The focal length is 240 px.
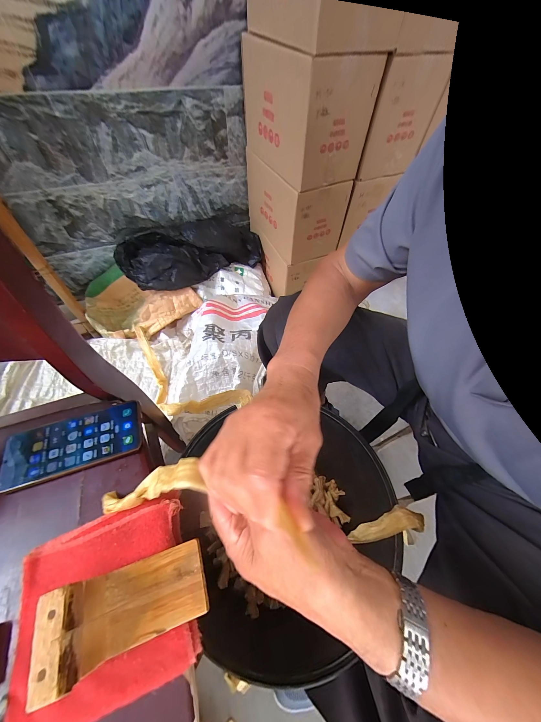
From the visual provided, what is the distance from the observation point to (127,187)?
798 millimetres

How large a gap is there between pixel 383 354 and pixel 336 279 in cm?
16.1

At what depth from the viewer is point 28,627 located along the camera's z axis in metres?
0.23

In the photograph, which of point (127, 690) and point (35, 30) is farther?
point (35, 30)

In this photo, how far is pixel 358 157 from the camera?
0.72 metres

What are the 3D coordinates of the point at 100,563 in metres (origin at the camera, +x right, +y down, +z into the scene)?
(-0.180, 0.214, 0.257)

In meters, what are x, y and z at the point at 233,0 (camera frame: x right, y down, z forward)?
(-0.118, -1.139, 0.768)

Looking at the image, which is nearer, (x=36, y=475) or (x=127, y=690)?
(x=127, y=690)

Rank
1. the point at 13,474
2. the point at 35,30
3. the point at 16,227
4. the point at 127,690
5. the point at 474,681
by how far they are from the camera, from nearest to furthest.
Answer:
1. the point at 474,681
2. the point at 127,690
3. the point at 13,474
4. the point at 35,30
5. the point at 16,227

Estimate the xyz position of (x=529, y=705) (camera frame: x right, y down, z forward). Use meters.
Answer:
(0.153, 0.203, 0.143)

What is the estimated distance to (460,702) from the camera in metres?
0.14

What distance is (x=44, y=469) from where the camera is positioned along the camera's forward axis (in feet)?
0.99

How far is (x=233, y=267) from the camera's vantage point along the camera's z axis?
1.04 m

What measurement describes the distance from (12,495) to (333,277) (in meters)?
0.49

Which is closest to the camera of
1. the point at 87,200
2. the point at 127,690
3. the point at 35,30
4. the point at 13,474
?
the point at 127,690

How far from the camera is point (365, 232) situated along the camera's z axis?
0.998 feet

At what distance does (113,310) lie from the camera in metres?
0.94

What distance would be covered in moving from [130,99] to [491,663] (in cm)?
113.8

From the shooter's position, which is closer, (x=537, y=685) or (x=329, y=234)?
(x=537, y=685)

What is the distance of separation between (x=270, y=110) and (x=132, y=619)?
3.699 feet

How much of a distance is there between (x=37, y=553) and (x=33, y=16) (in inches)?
34.61

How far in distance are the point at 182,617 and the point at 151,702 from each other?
0.06 metres

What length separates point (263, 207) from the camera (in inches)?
37.23
